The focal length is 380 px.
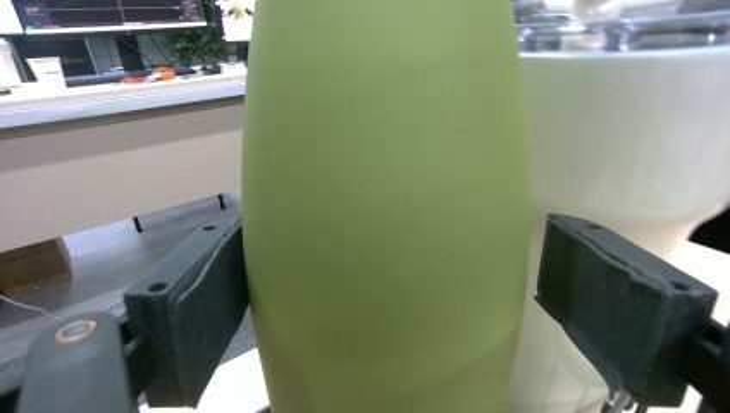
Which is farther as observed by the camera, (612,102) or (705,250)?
(705,250)

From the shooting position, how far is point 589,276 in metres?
0.081

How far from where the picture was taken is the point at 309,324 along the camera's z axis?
0.243 ft

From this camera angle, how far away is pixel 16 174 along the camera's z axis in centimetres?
105.5

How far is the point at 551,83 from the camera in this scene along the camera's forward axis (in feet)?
0.344

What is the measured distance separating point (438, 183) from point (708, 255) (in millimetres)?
506

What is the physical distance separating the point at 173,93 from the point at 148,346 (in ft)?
4.275

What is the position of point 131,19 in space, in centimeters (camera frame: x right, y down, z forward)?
(-87.1, -70.0, 138.3)

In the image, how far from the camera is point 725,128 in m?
0.099

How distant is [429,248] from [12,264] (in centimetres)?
188.7

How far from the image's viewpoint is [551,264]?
94 millimetres

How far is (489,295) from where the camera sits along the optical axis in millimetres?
75

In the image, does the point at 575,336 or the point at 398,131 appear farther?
the point at 575,336

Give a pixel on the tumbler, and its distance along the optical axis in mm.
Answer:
(388, 193), 64 mm

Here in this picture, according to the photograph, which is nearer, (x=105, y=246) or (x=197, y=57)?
(x=105, y=246)

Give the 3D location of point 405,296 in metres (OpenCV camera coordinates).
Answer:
(0.007, 0.016, 0.068)

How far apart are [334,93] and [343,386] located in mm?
58

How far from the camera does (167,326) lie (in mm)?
64
